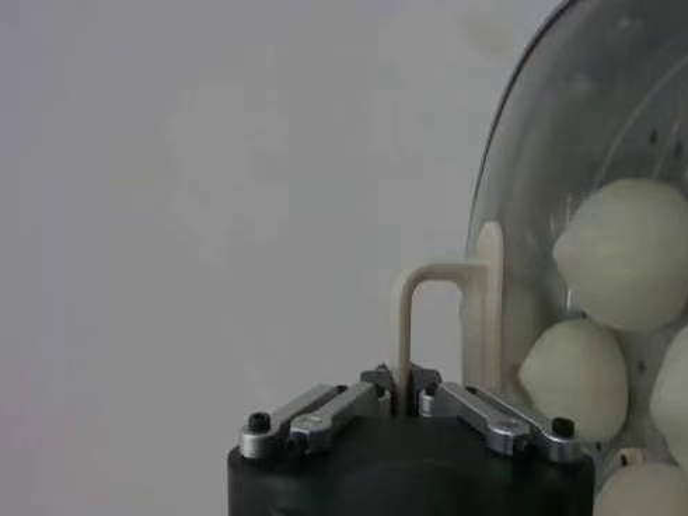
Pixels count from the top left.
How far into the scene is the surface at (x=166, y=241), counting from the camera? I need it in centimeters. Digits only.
52.1
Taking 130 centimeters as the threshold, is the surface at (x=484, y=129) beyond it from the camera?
no
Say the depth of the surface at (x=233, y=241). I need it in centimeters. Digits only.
51.9
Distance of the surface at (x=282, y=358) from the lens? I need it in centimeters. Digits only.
50.3
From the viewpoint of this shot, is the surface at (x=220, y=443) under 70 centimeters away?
yes
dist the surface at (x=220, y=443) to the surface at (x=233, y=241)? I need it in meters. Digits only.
0.215
